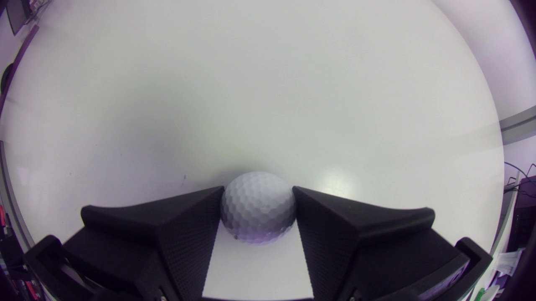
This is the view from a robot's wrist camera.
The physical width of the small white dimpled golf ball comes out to 48 mm.
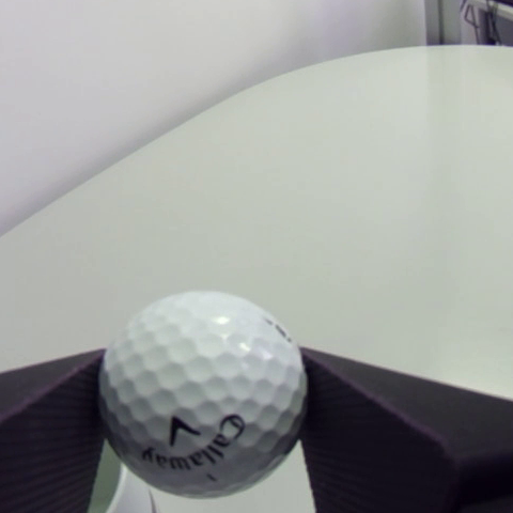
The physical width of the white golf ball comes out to 47 mm.
